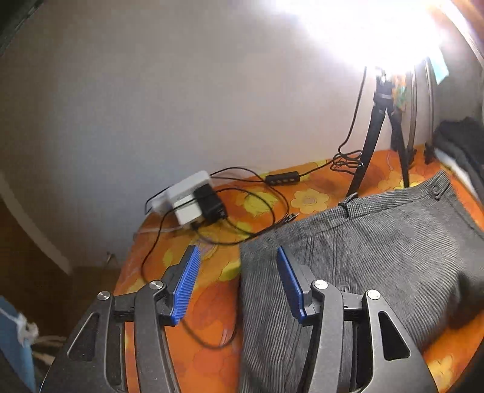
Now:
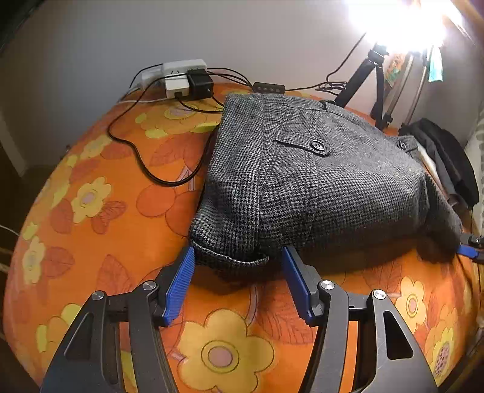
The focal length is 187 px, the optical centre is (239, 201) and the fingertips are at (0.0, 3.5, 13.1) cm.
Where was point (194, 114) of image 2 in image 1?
[216, 250]
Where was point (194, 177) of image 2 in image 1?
[234, 341]
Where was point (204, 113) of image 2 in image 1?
[226, 247]
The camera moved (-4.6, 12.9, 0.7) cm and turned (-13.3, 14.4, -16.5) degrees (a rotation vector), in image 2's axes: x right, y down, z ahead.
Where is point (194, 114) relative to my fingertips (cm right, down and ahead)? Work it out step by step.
Match in image 1: (216, 250)
Lens distortion: too large to triangulate
Estimated depth ~ 26.9 cm
Right of the camera ~ -7.3 cm
Down from the camera ~ -13.8 cm
Offset = (right, down, depth) - fingertips = (-7.3, -13.8, 26.9) - (0.0, 3.5, 13.1) = (-7.3, -17.3, 13.8) cm
Would the fingertips close on that exact spot? no
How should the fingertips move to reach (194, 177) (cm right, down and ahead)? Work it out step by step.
Match in image 1: (234, 341)
Lens distortion: too large to triangulate
Estimated depth ~ 18.6 cm
Right of the camera = (x - centre x) * depth / focal length = (194 - 239) * 18.6 / 187 = -4.5 cm
Down from the camera = (y - centre y) * depth / focal length = (177 - 201) * 18.6 / 187 = -2.4 cm
Offset = (right, down, depth) - fingertips = (-4.5, -2.4, 18.6) - (0.0, 3.5, 13.1) = (-4.5, -5.9, 5.5) cm
Would the fingertips close on that exact spot? no
